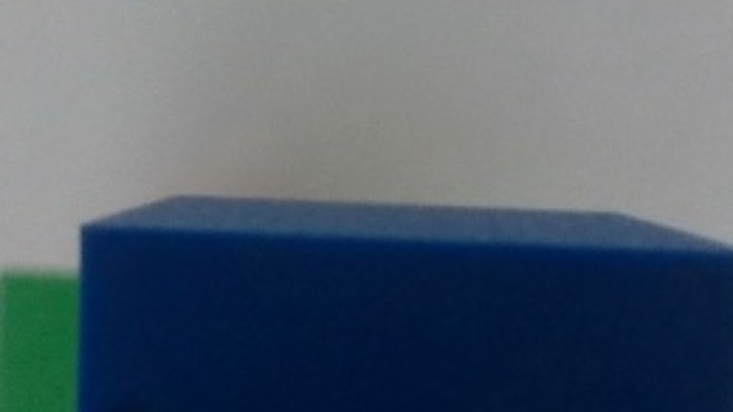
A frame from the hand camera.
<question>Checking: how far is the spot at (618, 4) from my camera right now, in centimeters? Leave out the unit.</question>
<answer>33.0</answer>
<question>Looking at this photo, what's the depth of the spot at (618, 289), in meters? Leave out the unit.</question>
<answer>0.104</answer>
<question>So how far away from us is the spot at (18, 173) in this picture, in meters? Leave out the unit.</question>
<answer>0.313</answer>
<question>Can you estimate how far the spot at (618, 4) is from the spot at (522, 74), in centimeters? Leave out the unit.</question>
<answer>3.1</answer>
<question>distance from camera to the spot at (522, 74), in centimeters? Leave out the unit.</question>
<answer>32.5</answer>
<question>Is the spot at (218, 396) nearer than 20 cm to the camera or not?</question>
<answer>Yes</answer>
